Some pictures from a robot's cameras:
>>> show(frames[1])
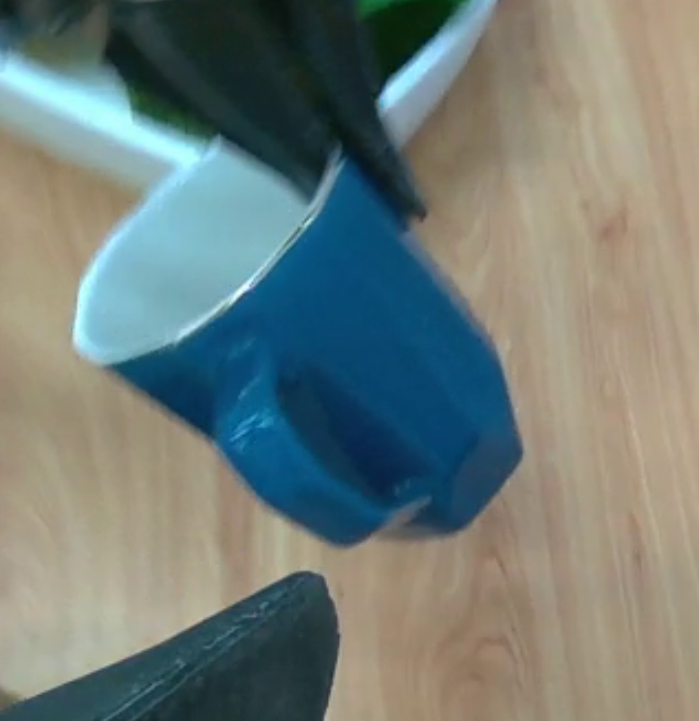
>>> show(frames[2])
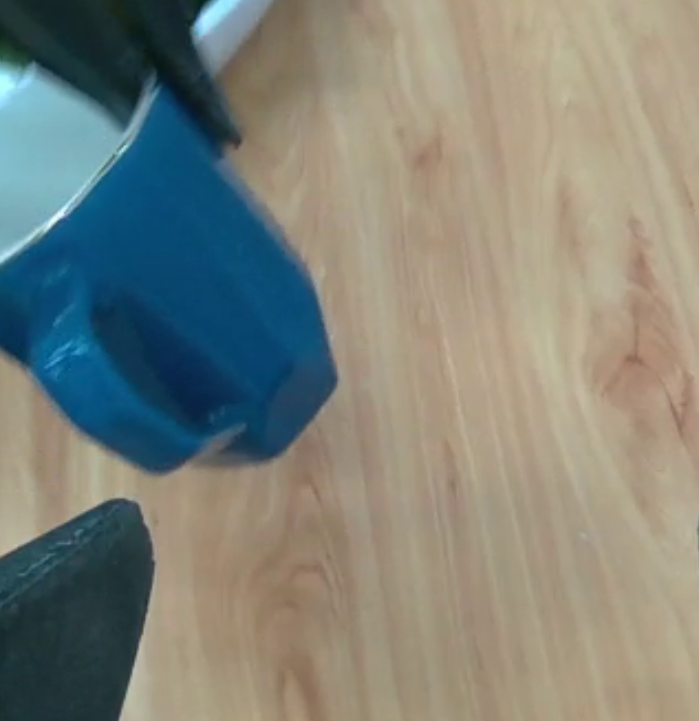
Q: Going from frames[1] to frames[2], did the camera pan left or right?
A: right
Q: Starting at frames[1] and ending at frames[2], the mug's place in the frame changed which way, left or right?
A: left
